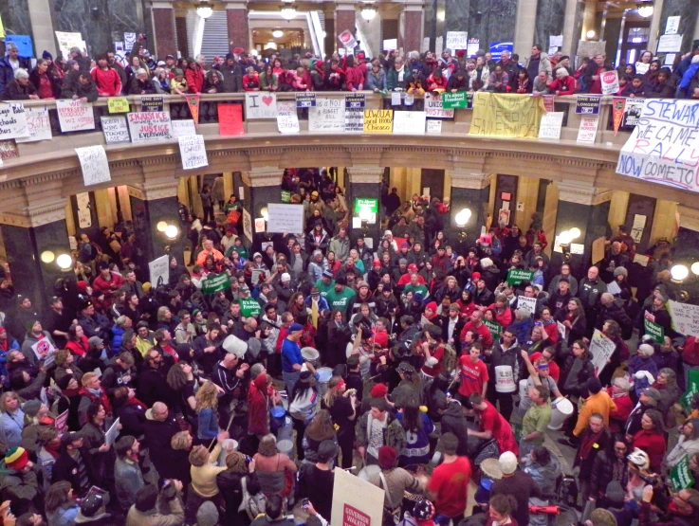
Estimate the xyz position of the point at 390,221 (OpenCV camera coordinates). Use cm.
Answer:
(130, -133, 1839)

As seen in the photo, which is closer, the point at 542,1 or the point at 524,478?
the point at 524,478

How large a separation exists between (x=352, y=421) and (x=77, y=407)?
3825mm

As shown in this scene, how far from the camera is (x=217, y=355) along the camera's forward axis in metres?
9.05

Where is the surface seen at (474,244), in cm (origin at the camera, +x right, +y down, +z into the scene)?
(347, -53, 1606)

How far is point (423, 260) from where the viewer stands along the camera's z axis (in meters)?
13.7

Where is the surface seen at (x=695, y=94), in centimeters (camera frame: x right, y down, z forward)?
(659, -321, 1102)

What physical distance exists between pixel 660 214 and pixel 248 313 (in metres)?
13.1

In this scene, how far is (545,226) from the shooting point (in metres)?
19.8

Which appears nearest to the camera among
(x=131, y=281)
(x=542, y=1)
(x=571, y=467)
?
(x=571, y=467)

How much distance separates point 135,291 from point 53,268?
93.5 inches

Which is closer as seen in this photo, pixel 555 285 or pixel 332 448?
pixel 332 448

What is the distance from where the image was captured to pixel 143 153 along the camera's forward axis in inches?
535

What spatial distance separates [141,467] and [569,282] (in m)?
8.36

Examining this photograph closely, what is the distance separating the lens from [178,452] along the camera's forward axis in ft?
22.1

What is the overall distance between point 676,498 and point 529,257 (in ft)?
27.3

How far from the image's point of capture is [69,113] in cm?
1206

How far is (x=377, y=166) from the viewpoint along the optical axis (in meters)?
16.5

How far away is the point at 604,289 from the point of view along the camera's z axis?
36.6 feet

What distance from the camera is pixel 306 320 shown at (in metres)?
10.4

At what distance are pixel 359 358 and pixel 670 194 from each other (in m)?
8.21

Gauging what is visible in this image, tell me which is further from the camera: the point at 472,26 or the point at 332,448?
the point at 472,26

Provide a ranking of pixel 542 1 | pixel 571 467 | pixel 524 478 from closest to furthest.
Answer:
pixel 524 478 → pixel 571 467 → pixel 542 1
